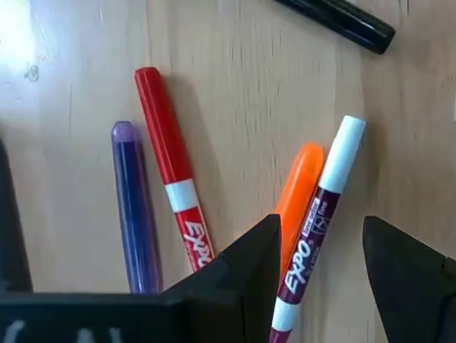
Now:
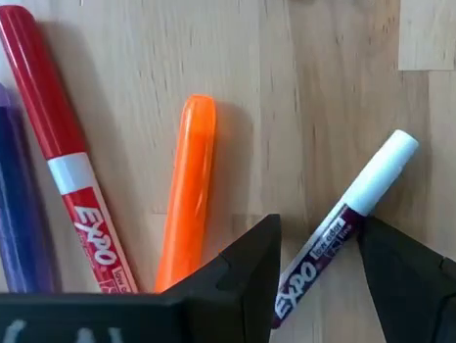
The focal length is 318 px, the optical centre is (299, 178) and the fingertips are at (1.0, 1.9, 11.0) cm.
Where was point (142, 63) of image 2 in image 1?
[238, 108]
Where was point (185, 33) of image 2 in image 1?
[273, 85]
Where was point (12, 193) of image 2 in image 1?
[135, 209]
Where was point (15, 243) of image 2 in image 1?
[135, 247]
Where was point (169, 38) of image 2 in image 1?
[261, 89]
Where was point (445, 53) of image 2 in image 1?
out of view
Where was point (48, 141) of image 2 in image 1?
[166, 170]
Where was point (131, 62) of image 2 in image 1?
[229, 107]
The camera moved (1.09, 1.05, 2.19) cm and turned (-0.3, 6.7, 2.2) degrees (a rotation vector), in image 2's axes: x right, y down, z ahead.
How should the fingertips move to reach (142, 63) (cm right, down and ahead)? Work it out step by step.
In image 1: (238, 108)
Lens distortion: small
Corrected for the turn = (238, 108) rotated by (0.3, -6.7, -2.2) degrees = (195, 107)
Parallax in x = 195 - 142 = 53 px
Pixels from centre = 195 - 299 = -104 px
Depth = (focal length * move right - pixels from centre * move ahead) / parallax = (318 * 1.09 - (-104) * 2.19) / 53 = (346.62 - (-227.76)) / 53 = 574.38 / 53 = 10.8 cm
Right of the camera = (x - centre x) * depth / focal length = (142 - 299) * 10.8 / 318 = -5.3 cm
Down from the camera = (y - centre y) * depth / focal length = (63 - 178) * 10.8 / 318 = -3.9 cm
From the fingertips = (right, down, depth) - fingertips = (-5.3, -3.9, 10.8) - (1.0, 1.9, 11.0) = (-6.3, -5.8, -0.2) cm
Would closing now pinch that exact spot? no
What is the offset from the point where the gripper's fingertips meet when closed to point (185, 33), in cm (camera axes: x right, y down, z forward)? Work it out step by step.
In image 1: (273, 85)
Lens distortion: small
Corrected for the turn = (273, 85) rotated by (0.3, -6.7, -2.2) degrees = (231, 83)
Parallax in y = 83 - 33 = 50 px
Pixels from centre = 83 - 178 = -95 px
Depth = (focal length * move down - pixels from centre * move ahead) / parallax = (318 * 1.05 - (-95) * 2.19) / 50 = (333.9 - (-208.05)) / 50 = 541.95 / 50 = 10.8 cm
Right of the camera = (x - centre x) * depth / focal length = (185 - 299) * 10.8 / 318 = -3.9 cm
Down from the camera = (y - centre y) * depth / focal length = (33 - 178) * 10.8 / 318 = -4.9 cm
From the fingertips = (right, down, depth) - fingertips = (-3.9, -4.9, 10.8) - (1.0, 1.9, 11.0) = (-4.9, -6.8, -0.2) cm
Would closing now pinch that exact spot? no
